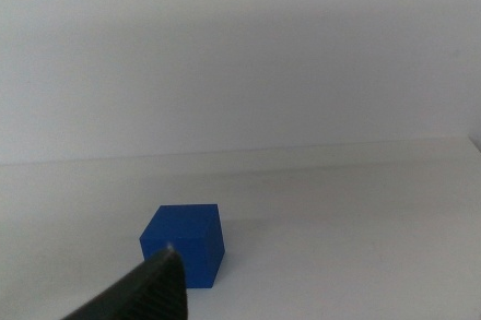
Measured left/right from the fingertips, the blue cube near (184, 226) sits 11 centimetres left.
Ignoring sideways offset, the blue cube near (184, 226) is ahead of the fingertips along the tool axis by 25 centimetres.
